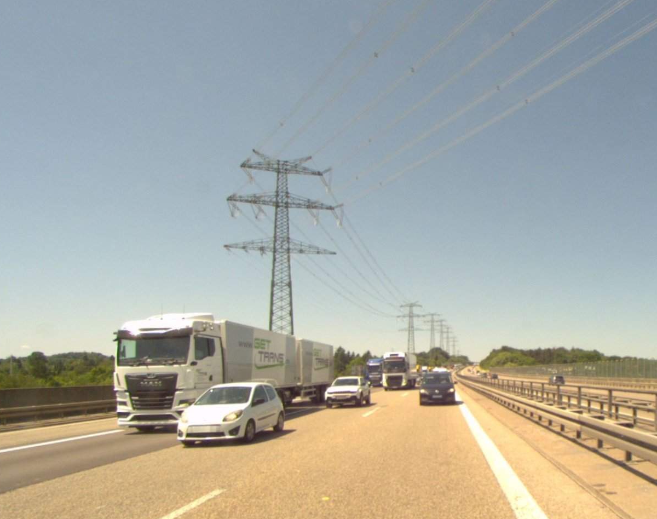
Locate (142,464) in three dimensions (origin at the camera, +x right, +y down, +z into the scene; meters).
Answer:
(-3.68, 4.14, 10.48)

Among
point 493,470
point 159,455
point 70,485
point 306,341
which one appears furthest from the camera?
point 306,341

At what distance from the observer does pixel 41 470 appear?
35.2 ft

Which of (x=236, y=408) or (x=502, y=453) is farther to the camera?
(x=236, y=408)

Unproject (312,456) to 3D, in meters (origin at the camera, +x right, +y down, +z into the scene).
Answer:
(-0.35, 3.97, 9.91)

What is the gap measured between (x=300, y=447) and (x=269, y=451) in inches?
28.2

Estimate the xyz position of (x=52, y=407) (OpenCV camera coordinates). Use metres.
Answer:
(-11.29, 6.39, 23.26)

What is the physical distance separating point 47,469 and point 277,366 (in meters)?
12.4

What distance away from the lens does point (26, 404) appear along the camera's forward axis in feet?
72.2

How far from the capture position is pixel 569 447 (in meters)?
8.54

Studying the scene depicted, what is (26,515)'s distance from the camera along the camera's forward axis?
6884 millimetres

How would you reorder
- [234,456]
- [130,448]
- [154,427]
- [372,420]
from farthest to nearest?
[372,420]
[154,427]
[130,448]
[234,456]

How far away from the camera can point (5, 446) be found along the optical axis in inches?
610

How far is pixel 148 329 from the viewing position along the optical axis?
1732 centimetres

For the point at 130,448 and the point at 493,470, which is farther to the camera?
the point at 130,448

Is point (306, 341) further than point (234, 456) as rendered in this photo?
Yes

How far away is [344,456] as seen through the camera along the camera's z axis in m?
9.76

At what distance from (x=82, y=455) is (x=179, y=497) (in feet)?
21.0

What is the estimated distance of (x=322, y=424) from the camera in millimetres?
17080

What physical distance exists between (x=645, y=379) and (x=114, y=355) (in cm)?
5684

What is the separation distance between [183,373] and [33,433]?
23.3 ft

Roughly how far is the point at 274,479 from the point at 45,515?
2.92m

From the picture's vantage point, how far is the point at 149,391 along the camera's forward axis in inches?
622
